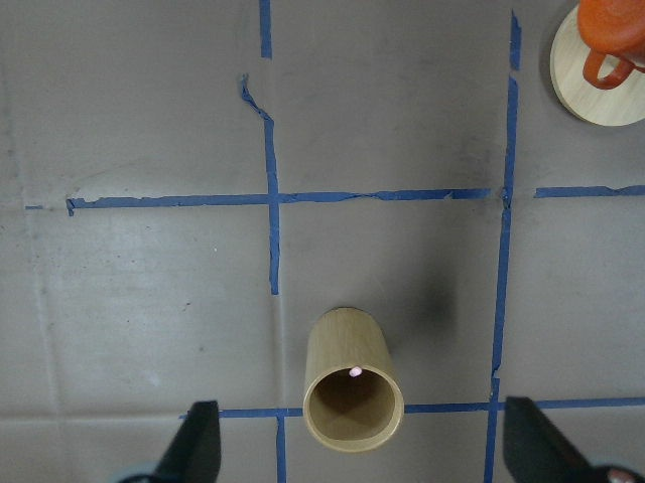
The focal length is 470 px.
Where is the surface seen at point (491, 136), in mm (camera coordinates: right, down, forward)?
(160, -100, 457)

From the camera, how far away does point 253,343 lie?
19.68 inches

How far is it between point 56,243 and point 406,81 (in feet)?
1.27

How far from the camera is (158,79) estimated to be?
0.44 metres

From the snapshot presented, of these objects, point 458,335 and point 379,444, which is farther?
point 458,335

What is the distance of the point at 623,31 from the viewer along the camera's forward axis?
300 millimetres

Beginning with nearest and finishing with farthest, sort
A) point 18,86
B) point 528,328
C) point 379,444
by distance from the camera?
point 379,444
point 18,86
point 528,328

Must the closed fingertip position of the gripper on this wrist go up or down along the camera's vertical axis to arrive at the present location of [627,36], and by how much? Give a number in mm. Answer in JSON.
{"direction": "up", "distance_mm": 191}

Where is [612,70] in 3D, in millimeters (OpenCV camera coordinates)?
(220, -130, 360)

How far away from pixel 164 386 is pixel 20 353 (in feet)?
0.52

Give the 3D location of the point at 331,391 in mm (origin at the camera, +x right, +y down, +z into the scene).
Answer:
(2, 152, 460)

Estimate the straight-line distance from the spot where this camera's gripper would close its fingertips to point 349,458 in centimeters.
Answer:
41.8

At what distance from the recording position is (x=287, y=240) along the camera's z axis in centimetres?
47.7

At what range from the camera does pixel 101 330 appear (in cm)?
49.5

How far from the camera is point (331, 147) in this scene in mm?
458

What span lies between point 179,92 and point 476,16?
288mm

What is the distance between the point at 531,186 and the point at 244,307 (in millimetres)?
319

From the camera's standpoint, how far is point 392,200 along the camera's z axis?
0.47 metres

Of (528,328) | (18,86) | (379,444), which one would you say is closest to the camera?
(379,444)

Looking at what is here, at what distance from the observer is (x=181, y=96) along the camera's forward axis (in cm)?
44.6

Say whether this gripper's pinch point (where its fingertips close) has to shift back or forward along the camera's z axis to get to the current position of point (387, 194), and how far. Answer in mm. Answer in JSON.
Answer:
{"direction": "forward", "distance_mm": 308}

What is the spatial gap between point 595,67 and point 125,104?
402 mm

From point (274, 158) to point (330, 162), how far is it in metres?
0.06

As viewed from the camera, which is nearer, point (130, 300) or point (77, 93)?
point (77, 93)

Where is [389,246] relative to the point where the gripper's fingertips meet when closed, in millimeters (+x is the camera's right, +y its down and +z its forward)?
(52, -52, 320)

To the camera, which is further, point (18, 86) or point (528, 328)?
point (528, 328)

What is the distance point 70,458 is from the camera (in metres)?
0.53
